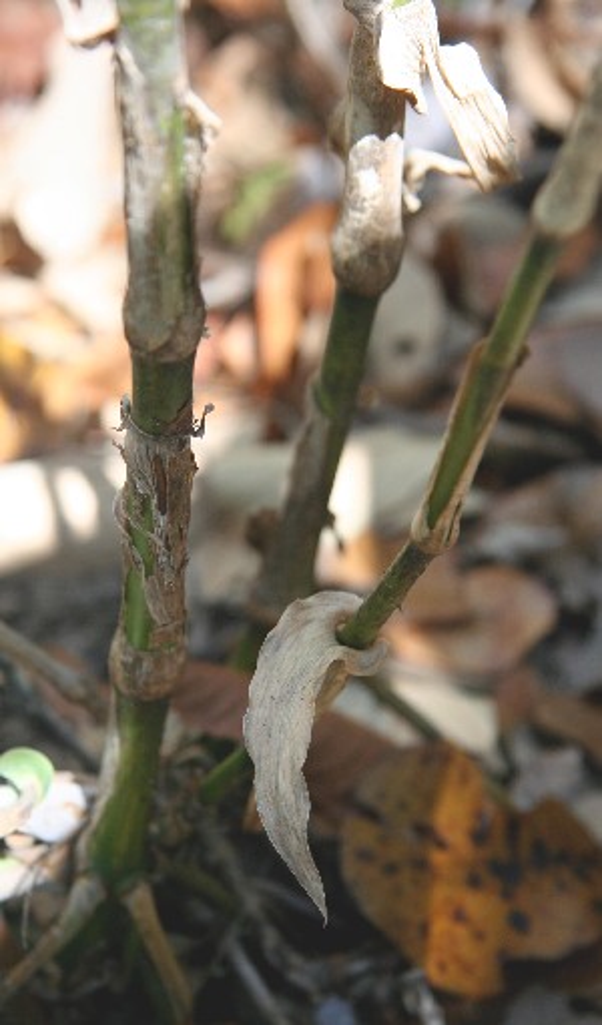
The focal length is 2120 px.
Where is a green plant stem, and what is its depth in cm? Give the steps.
Pixel: (464, 432)
Opposite edges: (368, 644), (552, 239)
Size in the image = sqrt((552 - 368)**2 + (644 - 239)**2) = 445 px
Actual size ~ 6.9 cm
Distance from the camera = focal length * actual size / size in the image = 2120 * 6.9 / 445 = 32.9 cm
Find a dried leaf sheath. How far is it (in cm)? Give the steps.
Pixel: (289, 717)
Opposite edges: (314, 596), (322, 913)
Size in the image = sqrt((322 - 314)**2 + (913 - 596)**2) = 317 px
Actual size ~ 5.2 cm
Distance from the camera = focal length * actual size / size in the image = 2120 * 5.2 / 317 = 34.8 cm
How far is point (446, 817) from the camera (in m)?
0.46
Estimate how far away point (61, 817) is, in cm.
40.8
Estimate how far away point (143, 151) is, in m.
0.31
